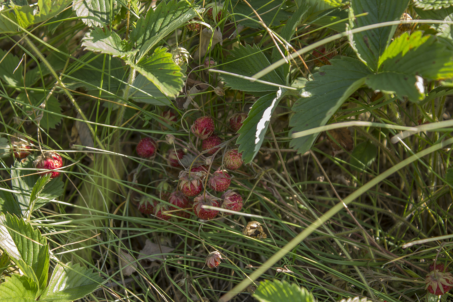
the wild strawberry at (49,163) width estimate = 1.2 centimetres
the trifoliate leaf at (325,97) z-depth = 14.9 centimetres
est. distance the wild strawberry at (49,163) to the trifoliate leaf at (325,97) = 14.0 centimetres
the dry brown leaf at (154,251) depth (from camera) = 19.6 centimetres
